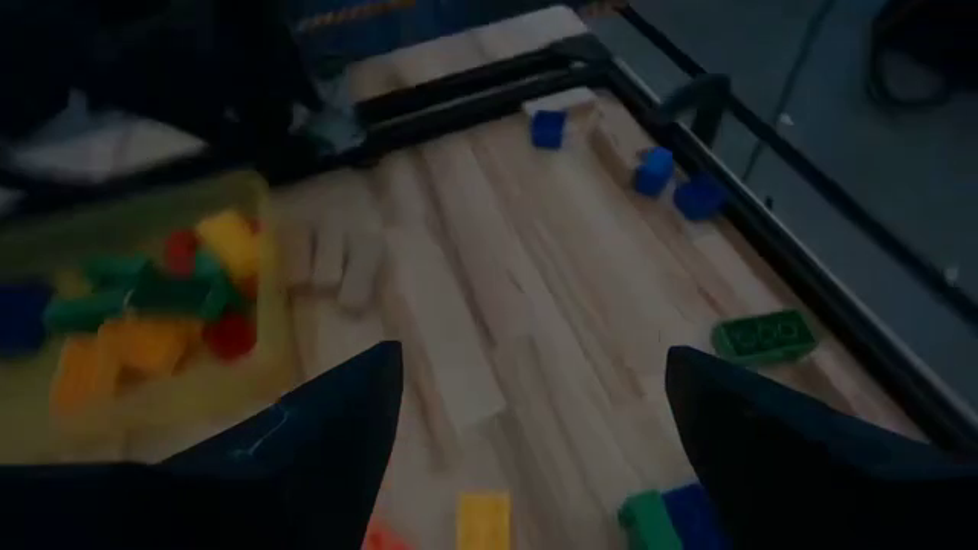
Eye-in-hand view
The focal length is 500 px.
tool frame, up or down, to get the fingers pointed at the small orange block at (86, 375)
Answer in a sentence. In the gripper's frame, the vertical direction toward the small orange block at (86, 375) is down.
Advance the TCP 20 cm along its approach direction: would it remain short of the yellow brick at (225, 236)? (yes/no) Yes
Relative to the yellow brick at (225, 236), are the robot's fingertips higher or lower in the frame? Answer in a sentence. In the frame, the robot's fingertips appear lower than the yellow brick at (225, 236).
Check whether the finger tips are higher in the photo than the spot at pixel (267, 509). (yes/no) Yes.
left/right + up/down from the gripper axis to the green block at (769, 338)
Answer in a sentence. In the gripper's frame, pointing the fingers straight at the green block at (769, 338) calls for a shift of 18.9 cm to the right and 11.2 cm down.
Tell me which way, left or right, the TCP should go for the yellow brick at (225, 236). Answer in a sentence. With the gripper as reference, the yellow brick at (225, 236) sits to the left.
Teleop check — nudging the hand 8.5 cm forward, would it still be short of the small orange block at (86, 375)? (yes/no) Yes
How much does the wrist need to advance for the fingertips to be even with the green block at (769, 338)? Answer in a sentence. Depth-wise, along the approach, the green block at (769, 338) lies in front of the fingers by 22.6 cm.
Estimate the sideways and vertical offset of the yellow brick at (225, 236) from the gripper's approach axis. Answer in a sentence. Aligning the claw with the yellow brick at (225, 236) in the tool frame takes 23.2 cm to the left and 5.5 cm down.
